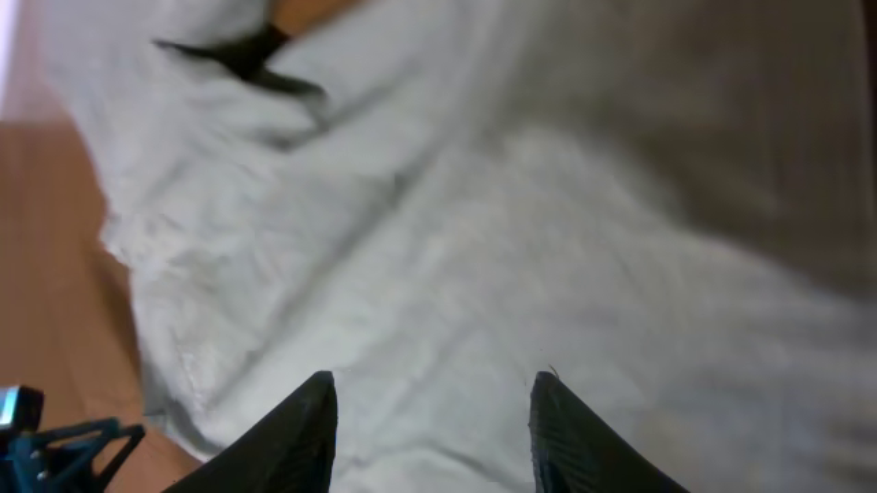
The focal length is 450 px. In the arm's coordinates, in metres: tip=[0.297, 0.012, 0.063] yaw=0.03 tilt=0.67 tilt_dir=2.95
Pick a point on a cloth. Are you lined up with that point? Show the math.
Cloth: pixel (565, 193)
Spot straight below the gripper: (572, 296)
Error right in the image ≈ -0.006 m
Error up in the image ≈ 0.035 m
Image right, in the arm's axes = (cos(yaw), sin(yaw)) = (cos(0.03), sin(0.03)) = (1.000, 0.030)
Image up, in the arm's axes = (-sin(yaw), cos(yaw)) = (-0.030, 1.000)
Move = error right × image right + error up × image up = -0.006 × (1.000, 0.030) + 0.035 × (-0.030, 1.000) = (-0.007, 0.035) m
Target = tip + move = (0.297, 0.012) + (-0.007, 0.035) = (0.290, 0.047) m
Distance to move = √((-0.007)² + 0.035²) = 0.036 m
Lined up (within 0.02 m)? 0.036 ≥ 0.02, so no
